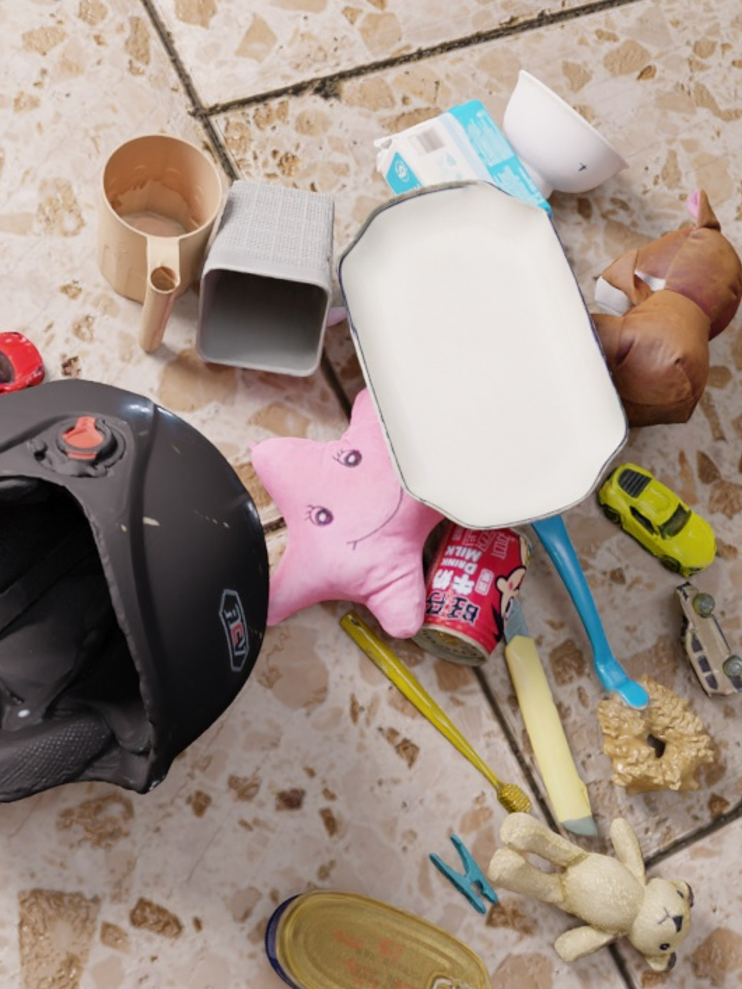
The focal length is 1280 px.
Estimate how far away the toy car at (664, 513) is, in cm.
99.8
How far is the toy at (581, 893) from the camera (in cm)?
87.7
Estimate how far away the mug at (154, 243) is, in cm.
92.2
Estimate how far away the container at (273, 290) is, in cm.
93.2
